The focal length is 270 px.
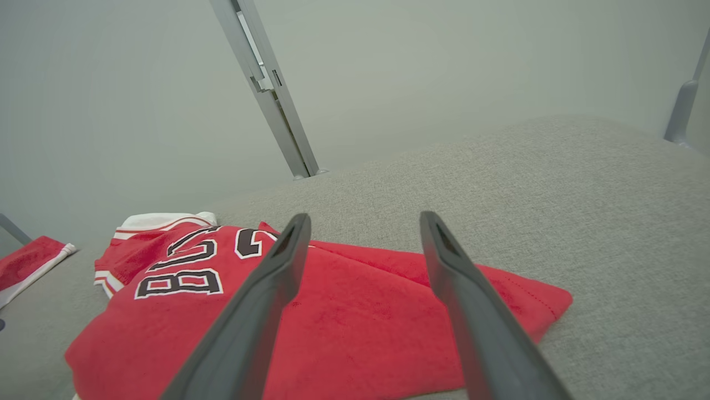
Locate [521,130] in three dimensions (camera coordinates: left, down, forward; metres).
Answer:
(-0.235, -0.098, 0.387)

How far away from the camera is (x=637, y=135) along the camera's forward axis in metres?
0.310

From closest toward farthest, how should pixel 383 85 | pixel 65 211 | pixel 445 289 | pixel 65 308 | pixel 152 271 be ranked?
pixel 445 289 < pixel 152 271 < pixel 65 308 < pixel 383 85 < pixel 65 211

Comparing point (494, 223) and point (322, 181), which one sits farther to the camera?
point (322, 181)

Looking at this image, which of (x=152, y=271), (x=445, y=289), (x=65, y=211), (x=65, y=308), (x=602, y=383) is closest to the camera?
(x=445, y=289)

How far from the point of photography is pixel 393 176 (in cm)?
36.0

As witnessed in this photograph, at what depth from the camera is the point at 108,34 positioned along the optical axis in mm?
552

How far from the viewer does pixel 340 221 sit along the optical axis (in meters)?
0.301

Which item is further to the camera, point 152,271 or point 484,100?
point 484,100

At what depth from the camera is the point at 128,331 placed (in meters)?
0.182

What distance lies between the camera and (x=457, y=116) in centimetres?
66.1

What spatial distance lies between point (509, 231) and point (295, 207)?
0.791ft

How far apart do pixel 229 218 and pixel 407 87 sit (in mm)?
475

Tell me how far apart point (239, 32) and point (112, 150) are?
0.474 m

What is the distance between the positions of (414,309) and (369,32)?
0.570 m

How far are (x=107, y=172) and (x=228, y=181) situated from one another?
1.098 feet

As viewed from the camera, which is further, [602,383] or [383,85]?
[383,85]

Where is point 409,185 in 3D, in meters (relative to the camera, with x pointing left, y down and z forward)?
(-0.064, -0.016, 0.328)

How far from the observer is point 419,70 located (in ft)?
1.984

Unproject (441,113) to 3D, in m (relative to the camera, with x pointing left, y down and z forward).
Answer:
(-0.206, -0.207, 0.658)

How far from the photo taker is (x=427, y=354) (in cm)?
16.0

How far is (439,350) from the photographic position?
0.522 feet

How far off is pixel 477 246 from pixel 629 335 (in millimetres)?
103
